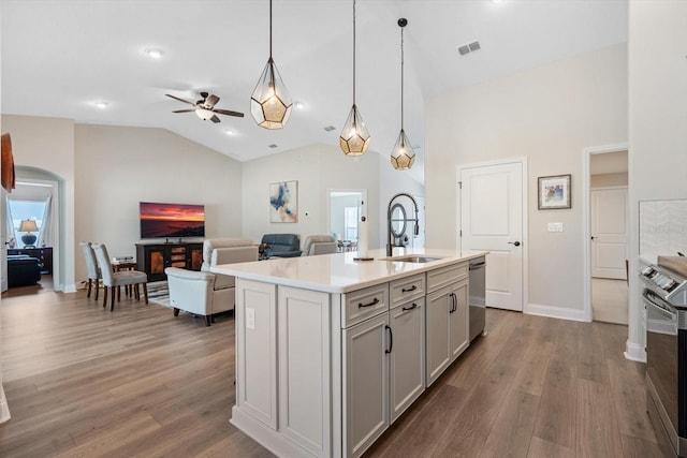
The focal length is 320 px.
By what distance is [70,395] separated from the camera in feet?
7.47

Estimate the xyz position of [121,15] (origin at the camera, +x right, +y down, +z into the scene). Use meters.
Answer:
(-2.36, -2.28, 3.43)

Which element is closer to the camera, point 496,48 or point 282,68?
point 496,48

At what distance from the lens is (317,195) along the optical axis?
8016 mm

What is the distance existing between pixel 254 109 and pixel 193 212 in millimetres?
6550

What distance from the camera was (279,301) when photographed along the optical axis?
66.1 inches

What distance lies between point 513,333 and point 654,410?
1.71 meters

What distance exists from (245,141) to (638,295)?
782 centimetres

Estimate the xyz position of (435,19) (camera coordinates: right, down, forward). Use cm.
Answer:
(106, -241, 372)

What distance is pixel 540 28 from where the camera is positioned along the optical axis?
3600 millimetres

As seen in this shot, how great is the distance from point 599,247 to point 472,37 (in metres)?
5.84

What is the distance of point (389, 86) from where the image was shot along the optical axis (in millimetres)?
5098

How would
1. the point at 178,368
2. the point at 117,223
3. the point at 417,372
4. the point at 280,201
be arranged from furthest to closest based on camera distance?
the point at 280,201 > the point at 117,223 > the point at 178,368 > the point at 417,372

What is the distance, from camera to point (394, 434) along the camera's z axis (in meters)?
1.80

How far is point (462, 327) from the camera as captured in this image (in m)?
2.75

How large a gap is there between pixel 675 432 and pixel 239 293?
7.33 feet

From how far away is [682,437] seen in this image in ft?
4.70

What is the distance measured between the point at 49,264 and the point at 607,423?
1156 cm

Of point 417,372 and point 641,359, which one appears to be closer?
point 417,372

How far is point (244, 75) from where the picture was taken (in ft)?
16.8

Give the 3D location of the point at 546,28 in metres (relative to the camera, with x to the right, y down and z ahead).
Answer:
(2.26, -2.23, 3.59)

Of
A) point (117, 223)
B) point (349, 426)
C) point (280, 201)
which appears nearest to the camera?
point (349, 426)

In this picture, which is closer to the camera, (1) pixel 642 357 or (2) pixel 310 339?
(2) pixel 310 339
